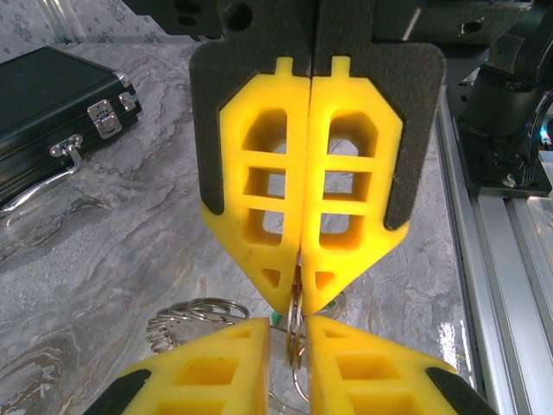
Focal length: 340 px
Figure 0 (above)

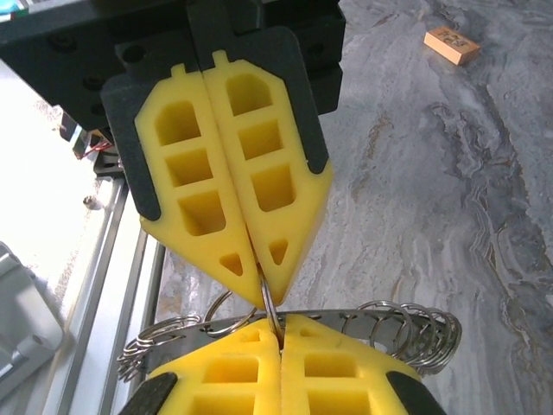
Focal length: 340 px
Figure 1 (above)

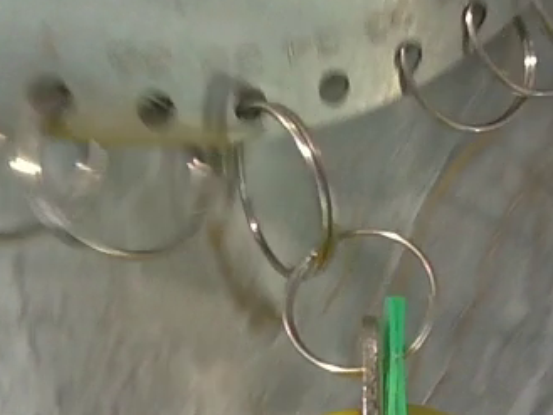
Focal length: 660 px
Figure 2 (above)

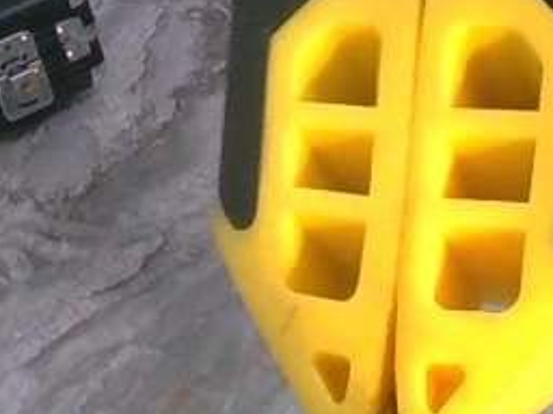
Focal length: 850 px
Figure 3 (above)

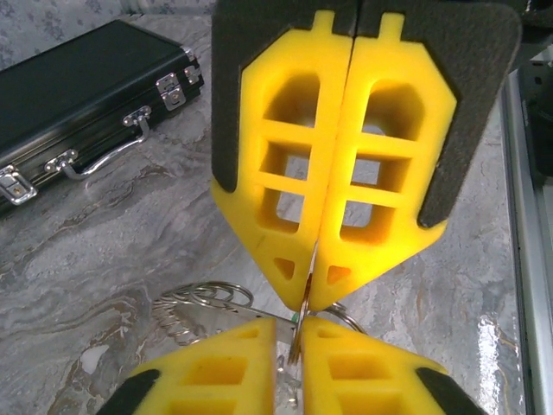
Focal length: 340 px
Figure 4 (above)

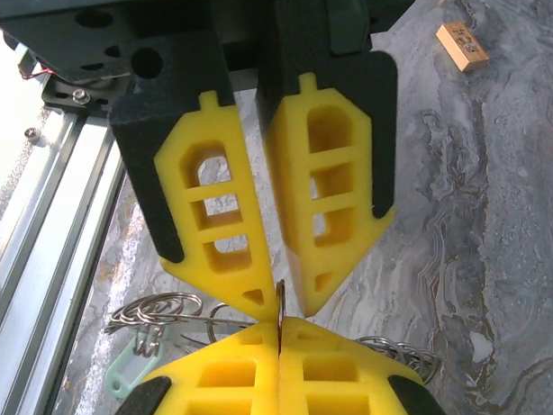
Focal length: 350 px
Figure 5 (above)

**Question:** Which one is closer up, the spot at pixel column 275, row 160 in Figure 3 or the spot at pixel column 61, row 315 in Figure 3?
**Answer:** The spot at pixel column 275, row 160 in Figure 3.

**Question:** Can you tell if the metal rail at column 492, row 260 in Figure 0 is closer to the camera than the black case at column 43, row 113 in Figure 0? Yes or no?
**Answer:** Yes.

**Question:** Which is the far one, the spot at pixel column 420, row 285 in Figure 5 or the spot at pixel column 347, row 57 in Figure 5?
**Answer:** The spot at pixel column 420, row 285 in Figure 5.

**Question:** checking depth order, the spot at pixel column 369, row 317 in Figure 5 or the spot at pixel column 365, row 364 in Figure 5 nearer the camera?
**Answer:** The spot at pixel column 365, row 364 in Figure 5.

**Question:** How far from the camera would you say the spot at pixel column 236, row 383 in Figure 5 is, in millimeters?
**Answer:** 73 mm.

